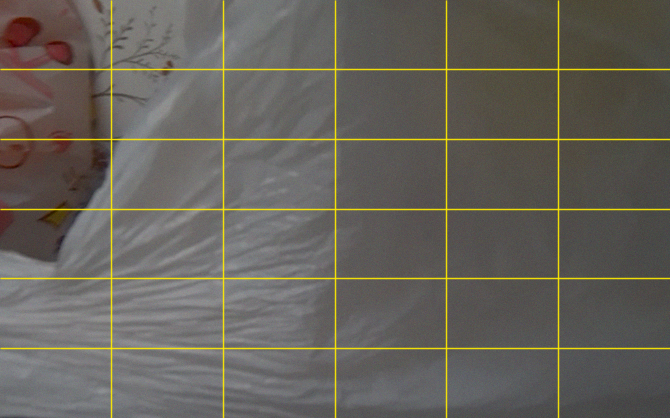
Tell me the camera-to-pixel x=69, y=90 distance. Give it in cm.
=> 33.3
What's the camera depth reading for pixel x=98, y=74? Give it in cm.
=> 35.3
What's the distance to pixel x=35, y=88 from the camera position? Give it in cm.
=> 30.9
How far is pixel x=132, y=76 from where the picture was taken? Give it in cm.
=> 34.3
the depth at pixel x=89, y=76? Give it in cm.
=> 35.6
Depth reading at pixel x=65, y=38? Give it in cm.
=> 32.4
